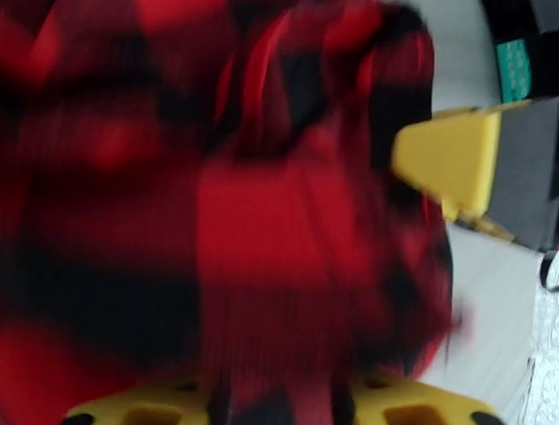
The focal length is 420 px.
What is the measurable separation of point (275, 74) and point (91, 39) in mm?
69

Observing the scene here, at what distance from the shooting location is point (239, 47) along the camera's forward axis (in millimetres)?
156

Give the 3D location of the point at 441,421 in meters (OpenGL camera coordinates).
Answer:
(0.030, -0.039, -0.066)

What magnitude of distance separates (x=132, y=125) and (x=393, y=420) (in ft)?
0.389

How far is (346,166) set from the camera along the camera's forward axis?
16.8cm

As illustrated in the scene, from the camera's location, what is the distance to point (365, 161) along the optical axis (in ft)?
0.574

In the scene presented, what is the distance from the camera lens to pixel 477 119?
129 millimetres

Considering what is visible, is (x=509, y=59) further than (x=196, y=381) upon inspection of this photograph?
Yes

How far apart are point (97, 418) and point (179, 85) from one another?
121 mm

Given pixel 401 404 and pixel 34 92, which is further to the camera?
pixel 34 92

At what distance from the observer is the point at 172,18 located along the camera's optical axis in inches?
5.35

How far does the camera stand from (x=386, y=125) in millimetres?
178

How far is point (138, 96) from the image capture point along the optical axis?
13.8 cm

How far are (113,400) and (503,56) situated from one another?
0.509 meters

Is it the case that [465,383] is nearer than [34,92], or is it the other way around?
[34,92]

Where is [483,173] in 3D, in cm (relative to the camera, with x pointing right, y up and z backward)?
(6.8, 1.2, -12.9)

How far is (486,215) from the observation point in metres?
0.132
